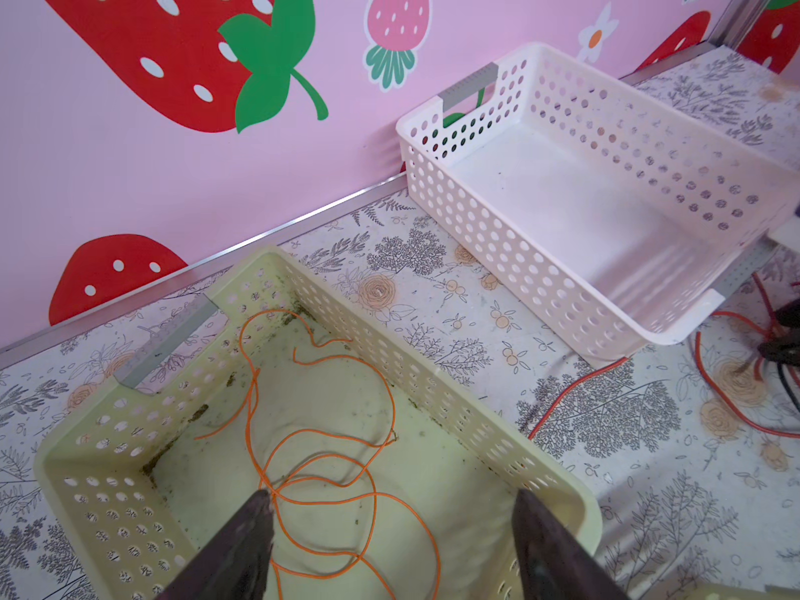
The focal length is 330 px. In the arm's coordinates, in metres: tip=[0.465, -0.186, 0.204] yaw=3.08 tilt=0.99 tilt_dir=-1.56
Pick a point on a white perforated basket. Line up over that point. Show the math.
White perforated basket: pixel (140, 515)
Spot straight below the gripper: (417, 515)
Gap right in the image ≈ -0.200 m
Gap up in the image ≈ 0.001 m
Image right, in the arm's axes = (cos(yaw), sin(yaw)) = (cos(3.08), sin(3.08)) = (-0.998, 0.062)
Image up, in the arm's axes = (-sin(yaw), cos(yaw)) = (-0.062, -0.998)
Move = gap right * image right + gap up * image up = -0.200 * (-0.998, 0.062) + 0.001 * (-0.062, -0.998) = (0.200, -0.013) m
Target = tip + move = (0.465, -0.186) + (0.200, -0.013) = (0.665, -0.199) m
Length of the move = sqrt(0.200^2 + (-0.013)^2) = 0.200 m
Lined up already (within 0.02 m)? 0.200 >= 0.02, so no
